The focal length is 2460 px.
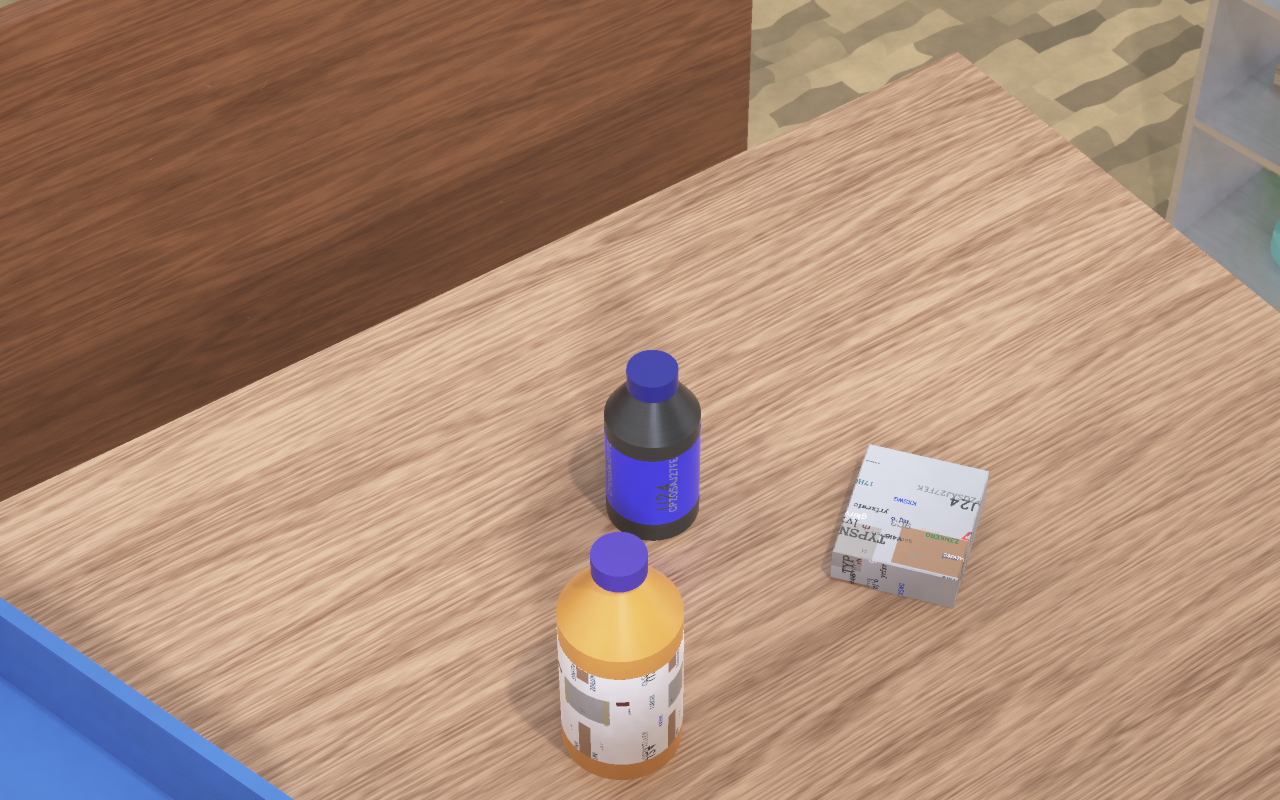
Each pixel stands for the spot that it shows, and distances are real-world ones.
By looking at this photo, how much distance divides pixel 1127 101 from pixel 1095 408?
171.3 centimetres

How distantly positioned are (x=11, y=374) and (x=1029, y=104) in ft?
5.63

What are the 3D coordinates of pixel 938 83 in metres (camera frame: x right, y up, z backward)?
(0.214, 0.227, -1.766)

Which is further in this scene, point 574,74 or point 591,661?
point 574,74

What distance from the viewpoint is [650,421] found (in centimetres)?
141.3

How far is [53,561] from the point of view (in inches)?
57.84

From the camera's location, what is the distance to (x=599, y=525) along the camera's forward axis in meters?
1.49

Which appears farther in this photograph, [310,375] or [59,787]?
[310,375]

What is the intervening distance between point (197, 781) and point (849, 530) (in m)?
0.40

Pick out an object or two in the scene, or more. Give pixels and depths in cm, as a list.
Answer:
- bottle [652,450]: 141.8 cm

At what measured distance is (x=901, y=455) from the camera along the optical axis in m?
1.49

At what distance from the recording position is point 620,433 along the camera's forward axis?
1421 millimetres

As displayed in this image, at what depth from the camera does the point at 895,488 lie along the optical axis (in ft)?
4.82

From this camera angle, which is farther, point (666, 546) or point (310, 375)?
point (310, 375)

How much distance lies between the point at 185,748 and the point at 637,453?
1.017ft

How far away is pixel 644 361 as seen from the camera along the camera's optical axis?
1.41 metres

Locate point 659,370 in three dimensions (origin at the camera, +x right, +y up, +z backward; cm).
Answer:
(1.1, 1.7, -140.8)

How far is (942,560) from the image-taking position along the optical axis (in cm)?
143.1
